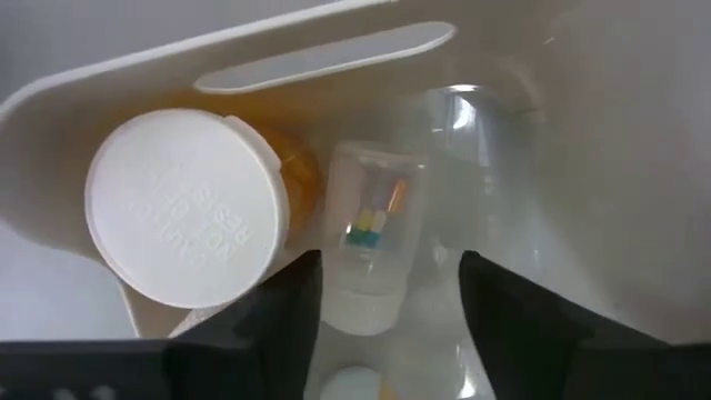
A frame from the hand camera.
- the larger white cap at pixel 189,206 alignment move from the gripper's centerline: left by 5 centimetres and up by 3 centimetres
